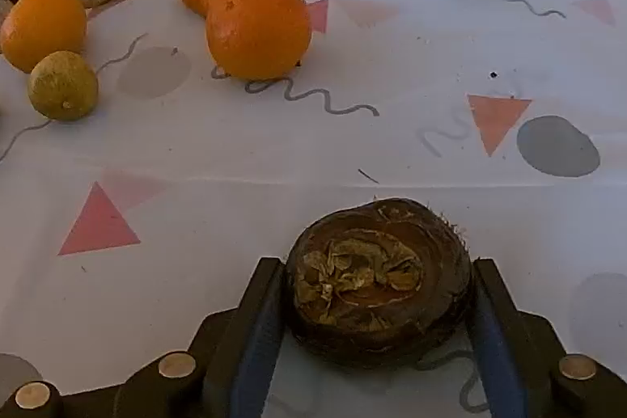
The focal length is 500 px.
Input: Would the dark brown round fruit at [379, 280] have to move leftward in the image to sit directly above or below the orange at [257, 20]?
A: yes B: no
Output: A
Input: To push the dark brown round fruit at [379, 280] closer to the orange at [257, 20], which way in the camera image should the gripper shove it, left or right?
A: right B: left
Output: B
Input: If the dark brown round fruit at [379, 280] were picked up and set down right beside the orange at [257, 20], would it have moved mostly away from the camera or toward the camera?
A: toward the camera B: away from the camera
Output: B
Input: A laser rangefinder at the camera fires one pulse that strikes both the dark brown round fruit at [379, 280] and the orange at [257, 20]. Does the reflection off the dark brown round fruit at [379, 280] come back earlier?
A: yes B: no
Output: A
